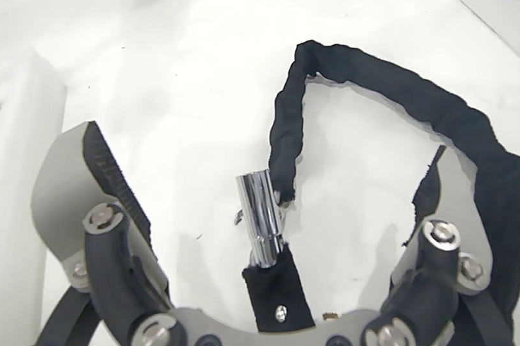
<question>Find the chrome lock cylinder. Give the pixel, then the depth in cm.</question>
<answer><261, 219>, 16.1 cm</answer>
